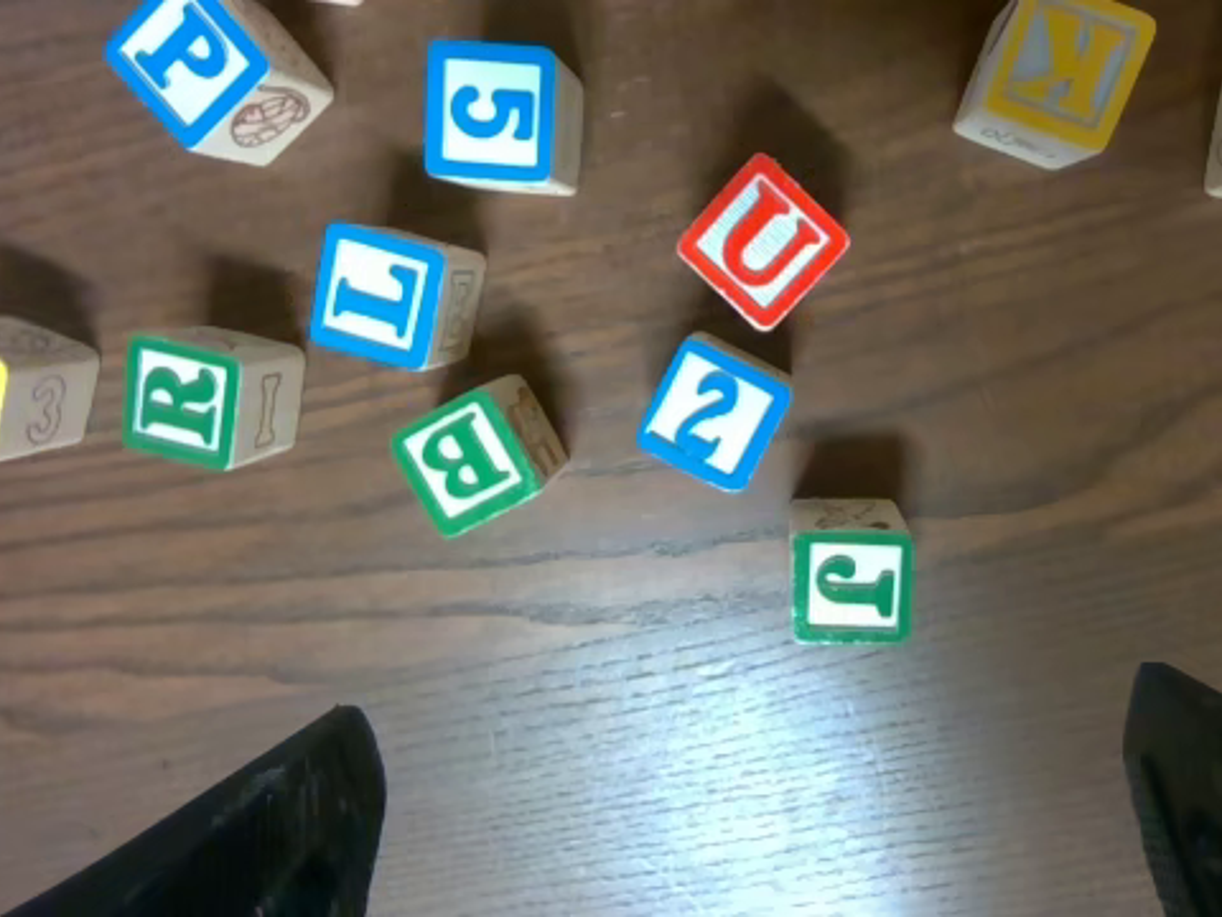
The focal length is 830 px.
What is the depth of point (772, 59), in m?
0.212
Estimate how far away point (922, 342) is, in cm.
22.5
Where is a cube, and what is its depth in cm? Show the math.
Pixel: (1065, 49)
Opposite edges: (983, 47), (1125, 103)
Size in the image = sqrt((1125 - 983)^2 + (103 - 47)^2) = 153 px
True size ≈ 3.4 cm
Depth = focal length * true size / size in the image = 830 * 3.4 / 153 = 18.4 cm
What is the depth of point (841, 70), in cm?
21.2
